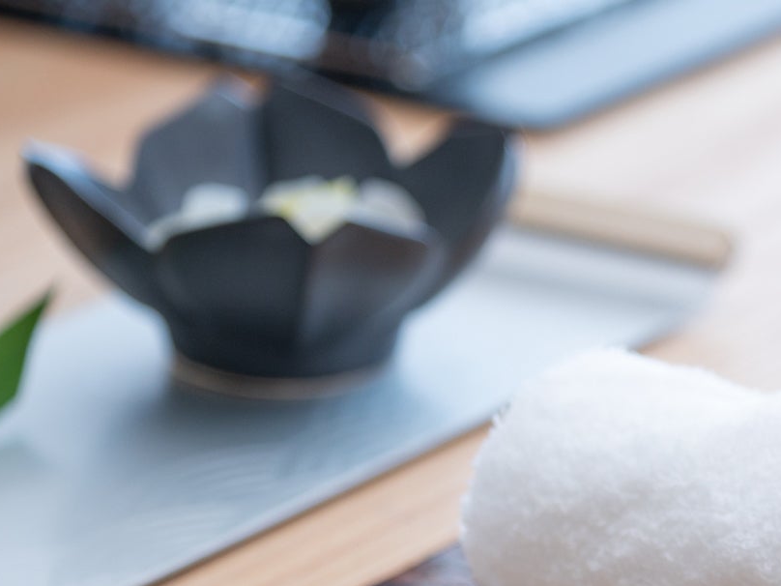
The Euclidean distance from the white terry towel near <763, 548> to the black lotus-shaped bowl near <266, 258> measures 0.188 m.
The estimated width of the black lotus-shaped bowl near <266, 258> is 0.103 m.
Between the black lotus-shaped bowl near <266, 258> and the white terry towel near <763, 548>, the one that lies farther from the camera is the black lotus-shaped bowl.
